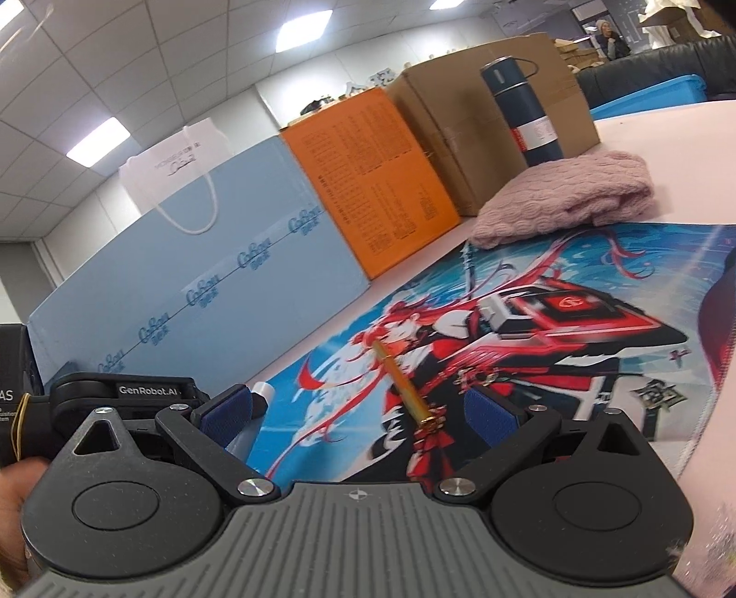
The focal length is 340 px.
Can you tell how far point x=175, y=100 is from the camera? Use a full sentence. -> Point x=175, y=100 appears at a camera distance of 107.3 inches.
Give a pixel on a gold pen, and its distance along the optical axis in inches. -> x=403, y=384, 9.9 inches
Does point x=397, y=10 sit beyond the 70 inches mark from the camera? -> yes
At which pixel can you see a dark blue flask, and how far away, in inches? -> x=522, y=111, 15.6 inches
